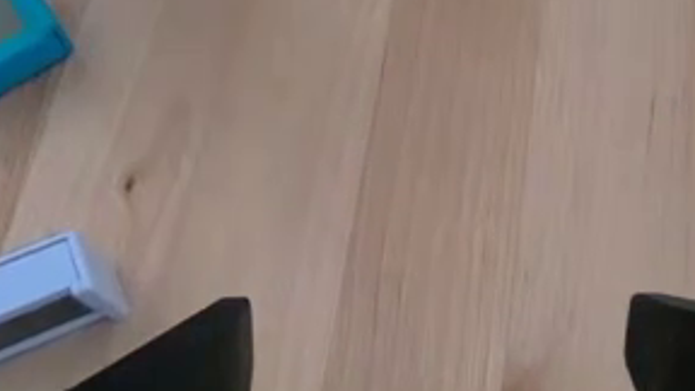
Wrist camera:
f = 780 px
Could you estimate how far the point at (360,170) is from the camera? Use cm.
The camera is 22.7 cm from the point at (360,170).

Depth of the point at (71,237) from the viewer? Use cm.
Maybe 18.5 cm.

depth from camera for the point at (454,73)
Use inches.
About 9.4 in from the camera.

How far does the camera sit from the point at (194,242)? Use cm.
Its depth is about 22.0 cm.

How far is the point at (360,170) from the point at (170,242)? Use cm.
5.7 cm

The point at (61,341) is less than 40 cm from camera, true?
Yep.

